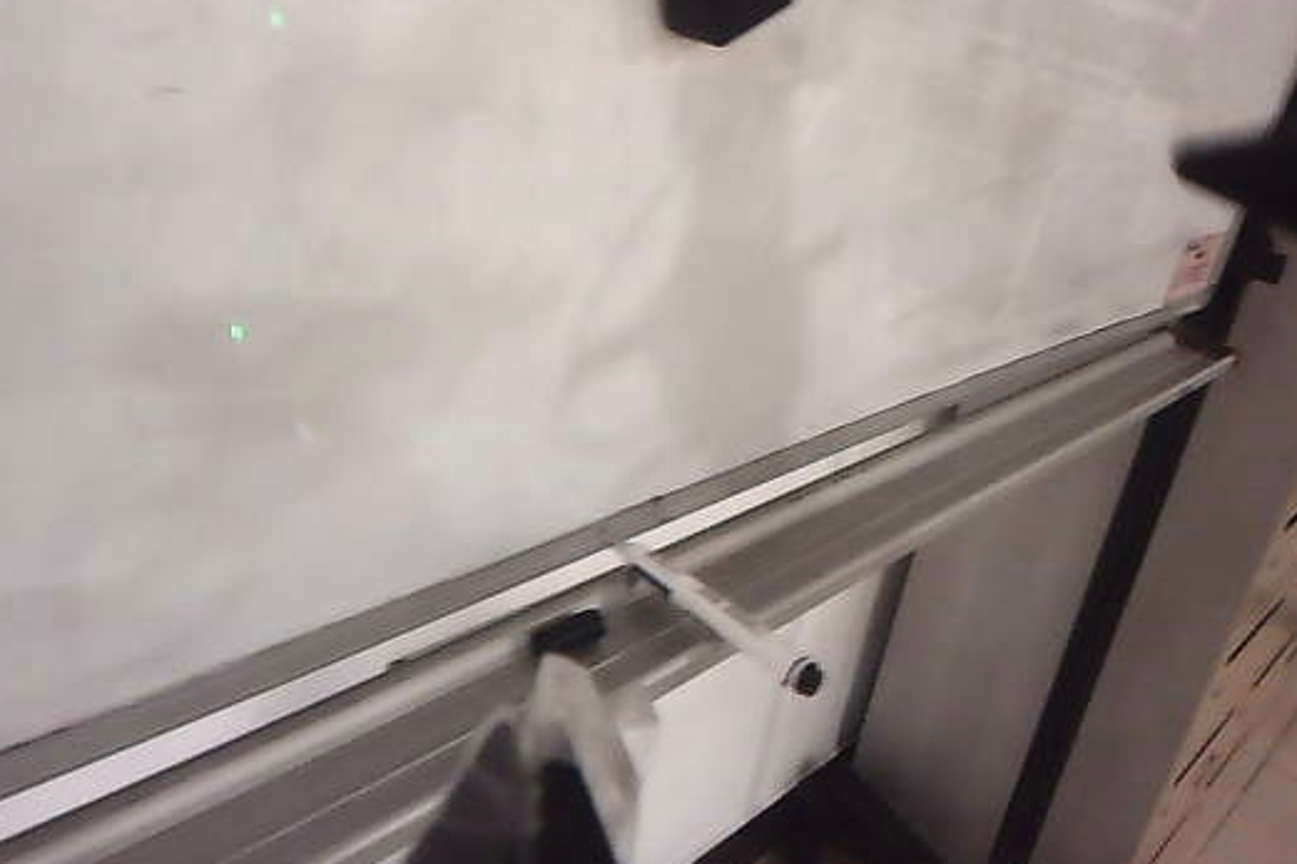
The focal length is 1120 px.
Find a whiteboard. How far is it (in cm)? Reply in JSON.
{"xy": [302, 242], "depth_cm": 35.5}
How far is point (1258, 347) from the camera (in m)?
1.113
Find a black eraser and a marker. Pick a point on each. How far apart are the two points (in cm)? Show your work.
Black eraser: at (573, 633), depth: about 50.9 cm
Marker: at (755, 641), depth: about 50.5 cm
Difference across the image: about 8.2 cm
Depth difference = 50.9 - 50.5 = 0.4 cm
Distance = sqrt(difference across the image^2 + depth difference^2) = sqrt(8.2^2 + 0.4^2) = 8.2 cm
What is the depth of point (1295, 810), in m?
1.903
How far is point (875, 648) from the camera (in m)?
1.619
